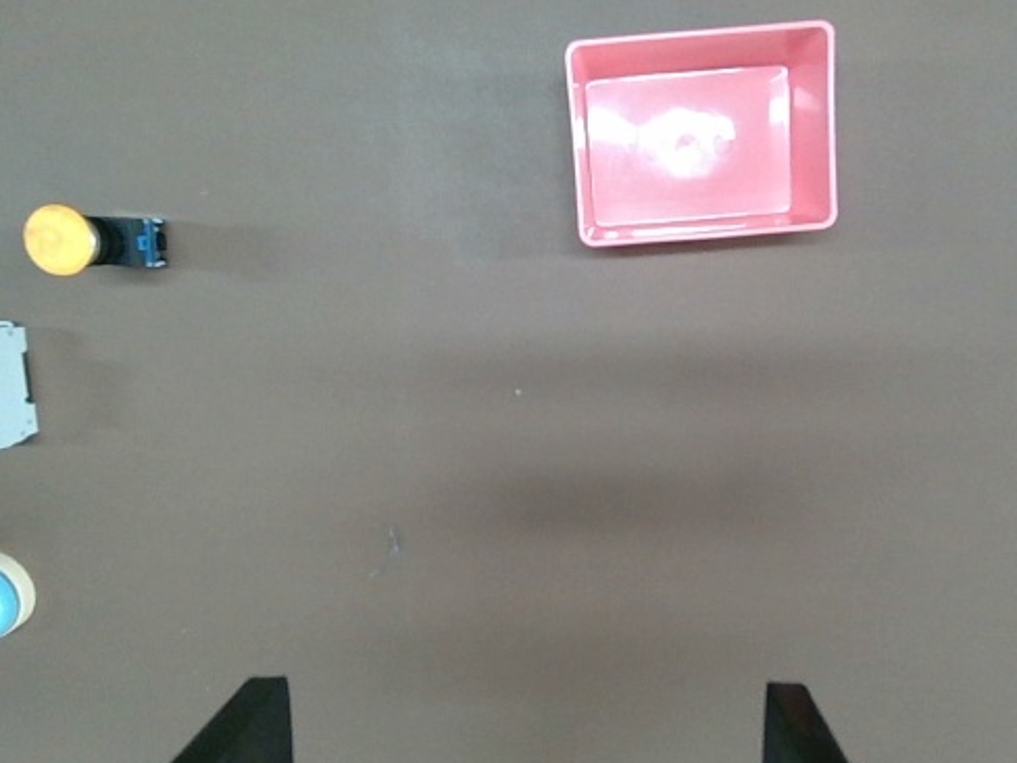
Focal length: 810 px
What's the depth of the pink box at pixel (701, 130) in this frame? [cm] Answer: 49.9cm
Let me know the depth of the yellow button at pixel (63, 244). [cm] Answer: 44.3cm
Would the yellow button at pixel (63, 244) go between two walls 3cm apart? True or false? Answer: False
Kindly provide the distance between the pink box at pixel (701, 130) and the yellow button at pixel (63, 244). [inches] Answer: 14.7in
